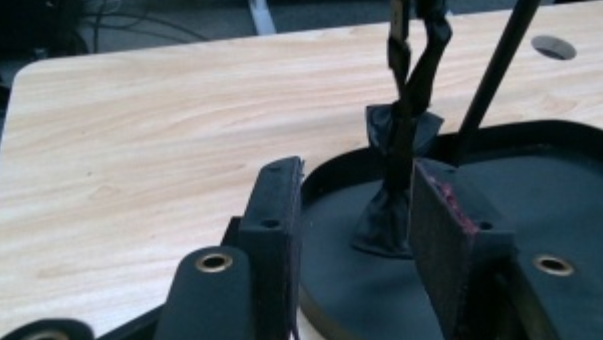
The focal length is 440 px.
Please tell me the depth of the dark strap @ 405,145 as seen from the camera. 22.7 centimeters.
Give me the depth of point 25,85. 38.9 centimeters.
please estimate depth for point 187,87 39.8 centimeters.
